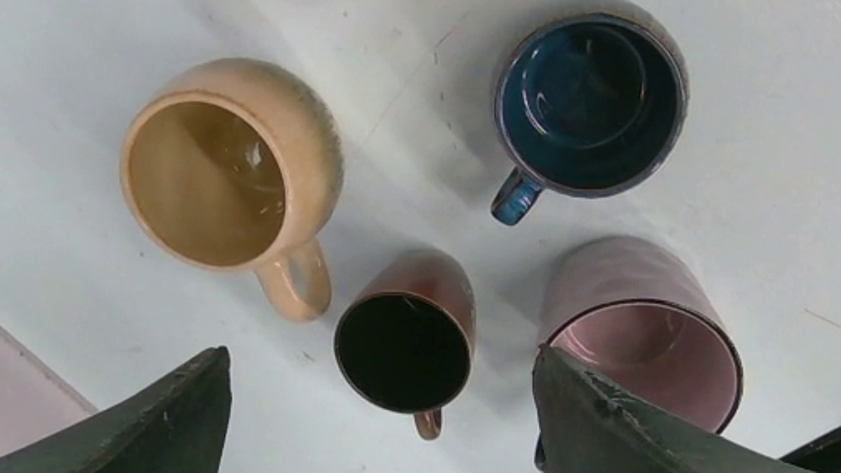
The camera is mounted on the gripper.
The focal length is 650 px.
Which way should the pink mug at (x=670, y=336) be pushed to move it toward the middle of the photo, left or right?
left
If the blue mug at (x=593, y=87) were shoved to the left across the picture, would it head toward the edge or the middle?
the middle
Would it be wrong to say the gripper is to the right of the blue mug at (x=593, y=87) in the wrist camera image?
yes
